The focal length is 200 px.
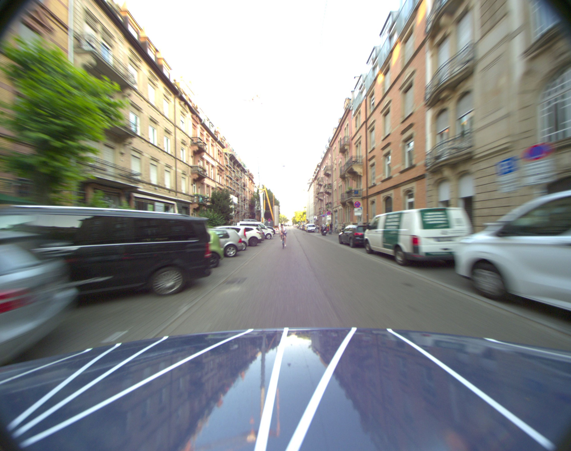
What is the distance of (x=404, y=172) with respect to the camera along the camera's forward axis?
13.3 metres

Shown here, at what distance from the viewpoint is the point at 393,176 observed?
14.8 meters

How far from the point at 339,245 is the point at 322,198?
3257 centimetres

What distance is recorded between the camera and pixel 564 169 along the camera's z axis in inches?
222

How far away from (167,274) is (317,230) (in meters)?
35.7

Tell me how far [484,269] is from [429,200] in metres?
8.25

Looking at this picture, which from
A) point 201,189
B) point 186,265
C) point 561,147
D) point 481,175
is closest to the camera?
point 186,265

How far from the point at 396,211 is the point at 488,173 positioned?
6.95 meters

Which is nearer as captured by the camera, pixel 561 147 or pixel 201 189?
pixel 561 147

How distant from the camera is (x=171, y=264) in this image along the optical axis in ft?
15.9

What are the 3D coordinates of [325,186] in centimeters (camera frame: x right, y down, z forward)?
(730, -775, 3787)

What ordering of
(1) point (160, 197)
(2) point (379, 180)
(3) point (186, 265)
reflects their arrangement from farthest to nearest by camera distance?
(1) point (160, 197) → (2) point (379, 180) → (3) point (186, 265)

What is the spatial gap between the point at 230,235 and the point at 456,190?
11.0 meters

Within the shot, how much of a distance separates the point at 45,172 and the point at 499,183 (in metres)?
13.5

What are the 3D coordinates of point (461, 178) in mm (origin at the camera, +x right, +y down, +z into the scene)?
(7926, -2239, 9099)

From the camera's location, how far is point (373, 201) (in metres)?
18.7

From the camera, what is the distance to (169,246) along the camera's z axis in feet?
14.5

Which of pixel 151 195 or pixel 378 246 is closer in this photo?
pixel 378 246

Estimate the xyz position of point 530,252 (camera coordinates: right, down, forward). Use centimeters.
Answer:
(371, 38, 306)

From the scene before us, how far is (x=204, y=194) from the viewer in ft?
94.9

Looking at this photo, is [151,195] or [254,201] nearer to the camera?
[151,195]

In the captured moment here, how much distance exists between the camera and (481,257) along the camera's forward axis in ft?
12.6

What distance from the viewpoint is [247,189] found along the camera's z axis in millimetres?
57523
